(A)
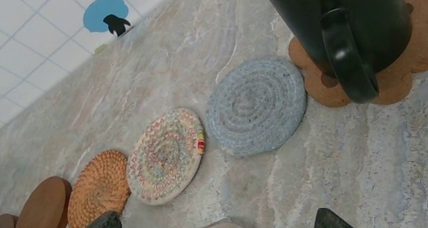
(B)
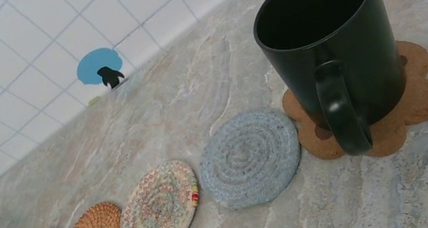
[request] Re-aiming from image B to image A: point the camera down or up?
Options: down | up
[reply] down
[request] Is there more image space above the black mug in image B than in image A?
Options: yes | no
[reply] yes
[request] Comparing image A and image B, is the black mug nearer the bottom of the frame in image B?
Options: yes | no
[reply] yes
